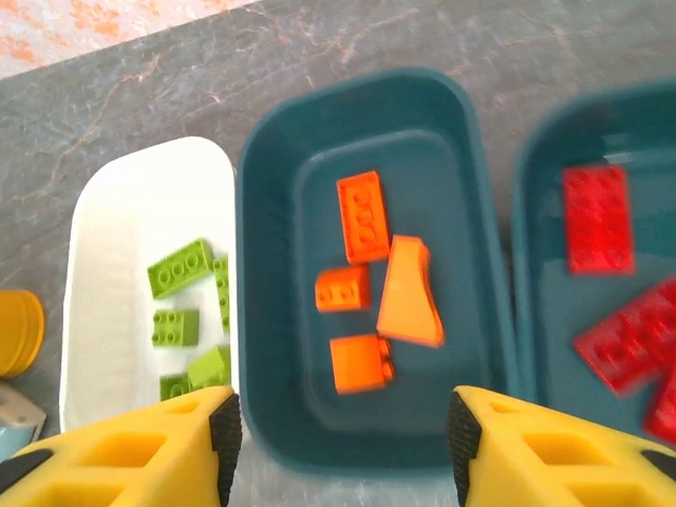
Which one's further back, the white tub at x=107, y=243 or the surface at x=565, y=390?
=> white tub at x=107, y=243
What's the depth to the surface at x=165, y=276, in cm?
=> 37.0
Camera distance of the surface at x=530, y=484, in cm?
=> 5.6
For this image, determine the depth of the surface at x=437, y=400. I need it in cm.
=> 27.5
I'm wondering how far the surface at x=565, y=390 is from the white tub at x=107, y=243. I need it in cm.
=> 37.9
Estimate depth: the surface at x=38, y=408. I need it in cm.
=> 40.8
Quick check: how far is the surface at x=530, y=484 from the surface at x=437, y=400, in cm?
=> 23.3
